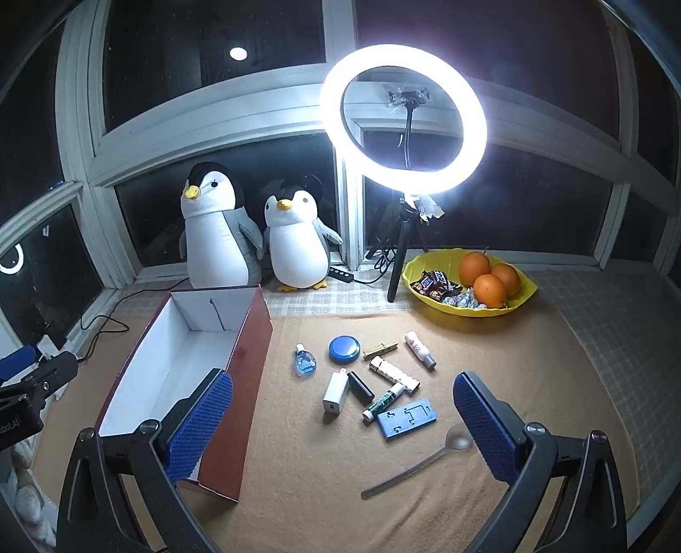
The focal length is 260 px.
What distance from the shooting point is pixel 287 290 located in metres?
0.569

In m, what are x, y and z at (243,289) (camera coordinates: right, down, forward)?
(-0.162, -0.011, 0.411)

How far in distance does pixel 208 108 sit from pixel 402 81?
1.218 ft

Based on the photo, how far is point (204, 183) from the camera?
0.434 m

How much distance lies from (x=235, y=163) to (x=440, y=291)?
525 millimetres

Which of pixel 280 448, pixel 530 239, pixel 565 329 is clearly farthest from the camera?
pixel 530 239

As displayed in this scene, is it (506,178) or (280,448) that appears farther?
(506,178)

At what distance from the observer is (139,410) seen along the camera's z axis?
0.953ft

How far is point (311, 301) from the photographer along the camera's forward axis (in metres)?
0.538

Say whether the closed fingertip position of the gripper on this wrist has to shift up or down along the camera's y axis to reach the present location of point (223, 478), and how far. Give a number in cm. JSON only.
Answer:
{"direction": "down", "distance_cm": 16.2}

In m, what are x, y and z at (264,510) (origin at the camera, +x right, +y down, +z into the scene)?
(-0.093, 0.258, 0.227)

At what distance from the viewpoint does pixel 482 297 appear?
45.5 cm

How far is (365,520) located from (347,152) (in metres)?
0.540

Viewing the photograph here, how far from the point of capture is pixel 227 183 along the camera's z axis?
0.458 m

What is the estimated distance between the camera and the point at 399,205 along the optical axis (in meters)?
0.465

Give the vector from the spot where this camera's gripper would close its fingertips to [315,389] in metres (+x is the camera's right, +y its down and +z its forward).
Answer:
(-0.040, 0.102, 0.244)

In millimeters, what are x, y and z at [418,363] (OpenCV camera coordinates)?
(122, 109, 398)

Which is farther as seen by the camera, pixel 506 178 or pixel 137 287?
pixel 137 287

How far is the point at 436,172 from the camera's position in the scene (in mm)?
367

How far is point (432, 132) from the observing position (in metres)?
0.440

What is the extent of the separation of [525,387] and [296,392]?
36.8cm

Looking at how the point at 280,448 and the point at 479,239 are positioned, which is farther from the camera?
the point at 479,239

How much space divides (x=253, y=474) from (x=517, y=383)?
1.364 ft

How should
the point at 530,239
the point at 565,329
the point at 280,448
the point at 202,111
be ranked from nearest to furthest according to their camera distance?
the point at 280,448 → the point at 202,111 → the point at 565,329 → the point at 530,239

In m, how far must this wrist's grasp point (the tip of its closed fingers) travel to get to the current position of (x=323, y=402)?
0.224

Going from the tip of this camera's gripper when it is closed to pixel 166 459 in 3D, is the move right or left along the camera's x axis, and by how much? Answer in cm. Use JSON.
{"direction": "left", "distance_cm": 5.6}

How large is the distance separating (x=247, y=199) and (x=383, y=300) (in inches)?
15.33
